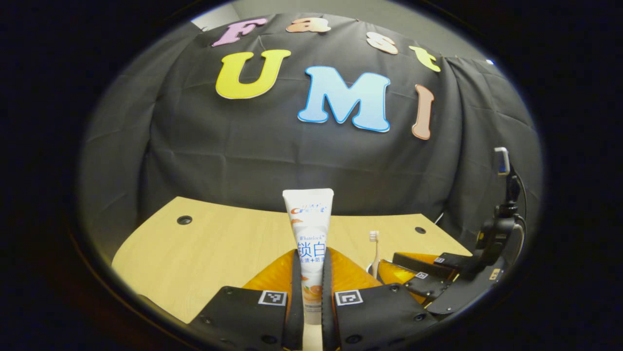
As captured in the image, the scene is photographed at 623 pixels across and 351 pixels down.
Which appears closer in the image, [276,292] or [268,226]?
[276,292]

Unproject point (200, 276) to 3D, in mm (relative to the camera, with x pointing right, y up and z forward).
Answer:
(-251, -248, 214)

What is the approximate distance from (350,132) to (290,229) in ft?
1.688

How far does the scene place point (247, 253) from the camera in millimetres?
352

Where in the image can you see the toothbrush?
[375,266]

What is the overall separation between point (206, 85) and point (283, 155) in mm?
580

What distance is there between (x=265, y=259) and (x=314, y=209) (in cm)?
33.1

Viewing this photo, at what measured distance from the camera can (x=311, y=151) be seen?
0.657m

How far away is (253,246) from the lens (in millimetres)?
386

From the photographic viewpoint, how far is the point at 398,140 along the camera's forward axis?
66.6 centimetres

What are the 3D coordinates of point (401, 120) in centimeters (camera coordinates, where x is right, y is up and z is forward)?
(45.4, 33.5, 64.2)

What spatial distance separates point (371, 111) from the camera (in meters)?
0.627

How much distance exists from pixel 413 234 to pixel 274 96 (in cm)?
88.2

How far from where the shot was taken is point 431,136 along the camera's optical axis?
2.191ft

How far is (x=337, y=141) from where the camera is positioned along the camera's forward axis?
653 millimetres

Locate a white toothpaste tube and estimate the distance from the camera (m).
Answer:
(311, 229), 0.117 m

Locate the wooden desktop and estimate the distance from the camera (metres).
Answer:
(204, 248), 0.313 metres

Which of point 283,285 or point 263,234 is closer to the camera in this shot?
point 283,285

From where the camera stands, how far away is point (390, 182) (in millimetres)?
715

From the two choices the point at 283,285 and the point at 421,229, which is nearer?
the point at 283,285
